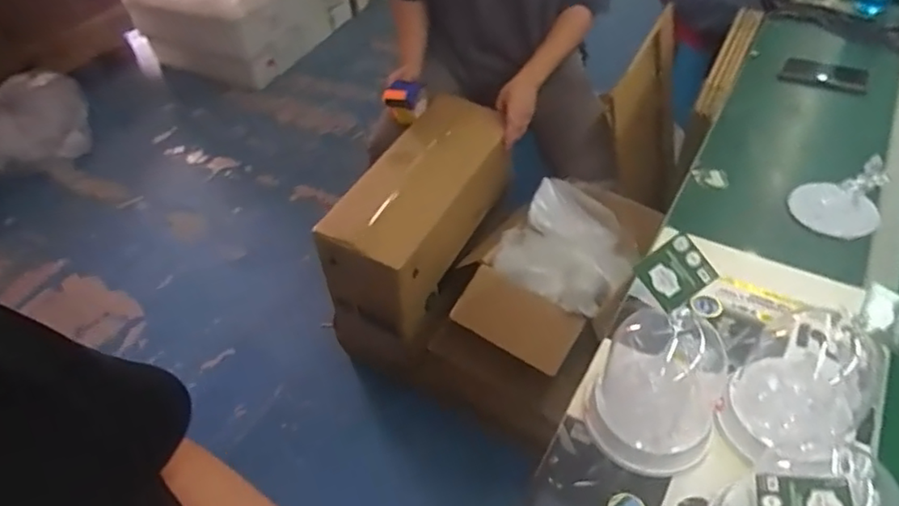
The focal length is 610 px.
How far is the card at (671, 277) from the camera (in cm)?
66.2
